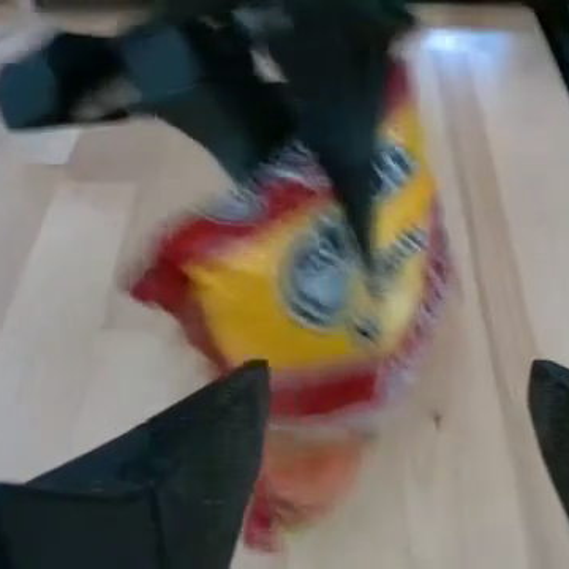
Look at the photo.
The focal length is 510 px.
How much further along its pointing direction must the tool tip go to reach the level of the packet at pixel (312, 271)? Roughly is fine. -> Approx. 5 cm.
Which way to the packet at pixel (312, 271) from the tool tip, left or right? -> Left, I think.
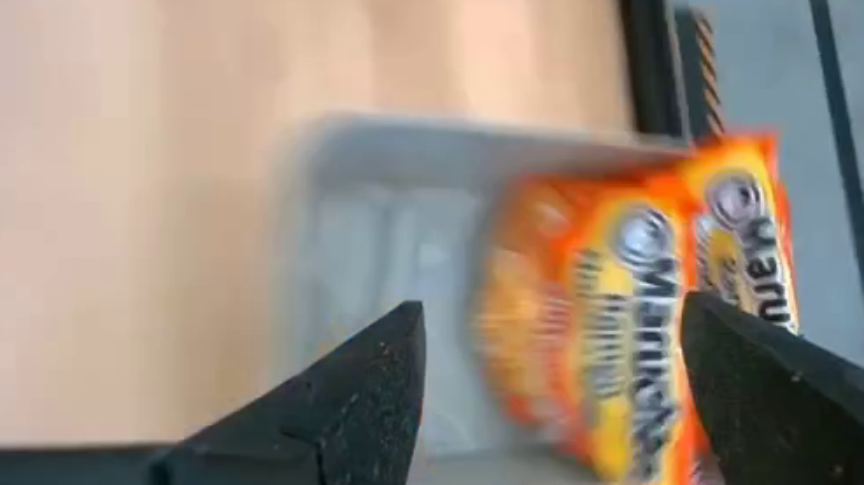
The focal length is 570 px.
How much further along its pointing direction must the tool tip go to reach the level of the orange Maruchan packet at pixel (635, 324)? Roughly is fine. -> Approx. 9 cm.
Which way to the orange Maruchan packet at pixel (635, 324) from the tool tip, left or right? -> Right, I think.
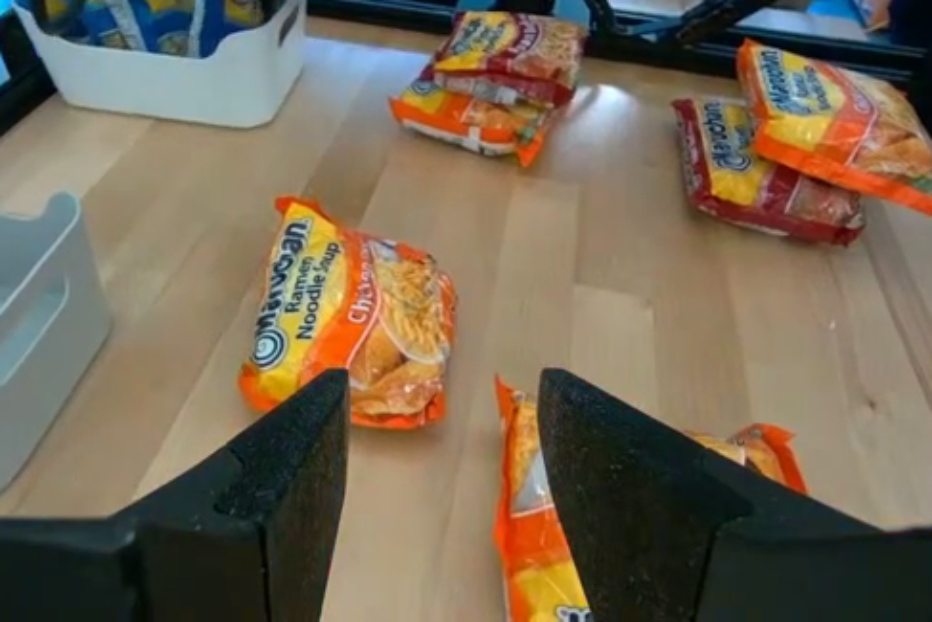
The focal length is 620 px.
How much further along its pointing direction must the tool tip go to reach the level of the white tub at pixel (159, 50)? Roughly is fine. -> Approx. 38 cm.
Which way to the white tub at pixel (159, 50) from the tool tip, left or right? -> Left, I think.
